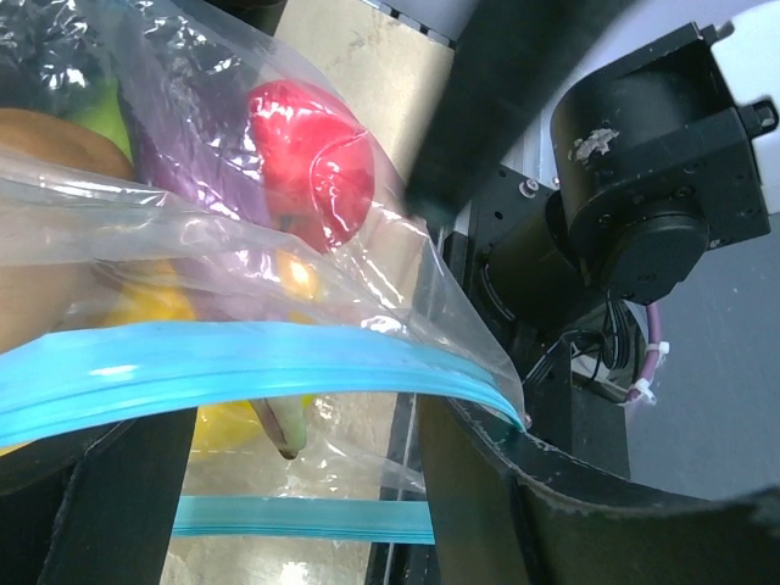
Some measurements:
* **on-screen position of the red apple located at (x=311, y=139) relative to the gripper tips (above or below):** above
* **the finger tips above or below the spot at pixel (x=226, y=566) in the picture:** above
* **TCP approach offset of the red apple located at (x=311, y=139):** 4 in
